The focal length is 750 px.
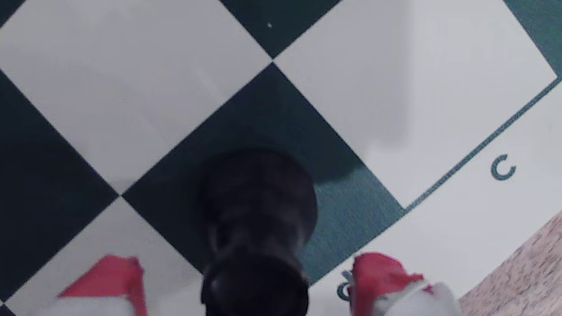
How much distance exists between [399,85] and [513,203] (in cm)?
3.3

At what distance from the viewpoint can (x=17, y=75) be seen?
12.7cm

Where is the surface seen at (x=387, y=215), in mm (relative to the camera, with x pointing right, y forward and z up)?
(20, 137, -11)

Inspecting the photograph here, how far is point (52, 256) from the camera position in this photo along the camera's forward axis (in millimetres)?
139

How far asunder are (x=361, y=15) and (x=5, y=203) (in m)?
0.075

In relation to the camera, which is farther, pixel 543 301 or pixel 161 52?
pixel 543 301

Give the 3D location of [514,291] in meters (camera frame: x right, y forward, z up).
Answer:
(0.048, 0.145, -0.028)

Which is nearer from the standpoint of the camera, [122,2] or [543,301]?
[122,2]

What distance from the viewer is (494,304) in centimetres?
14.6

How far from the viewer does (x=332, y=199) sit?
13.5 centimetres

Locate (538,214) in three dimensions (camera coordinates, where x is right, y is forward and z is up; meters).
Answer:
(0.050, 0.137, -0.011)

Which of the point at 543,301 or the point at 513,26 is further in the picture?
the point at 543,301

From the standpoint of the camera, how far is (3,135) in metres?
0.131

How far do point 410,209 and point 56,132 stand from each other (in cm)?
6.6

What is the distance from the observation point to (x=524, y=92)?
0.423 feet

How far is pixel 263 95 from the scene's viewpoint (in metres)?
0.129

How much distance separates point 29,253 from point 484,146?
0.089m

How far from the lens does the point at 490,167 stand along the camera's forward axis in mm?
134

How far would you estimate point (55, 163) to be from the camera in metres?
0.132

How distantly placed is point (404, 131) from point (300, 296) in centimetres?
4.3
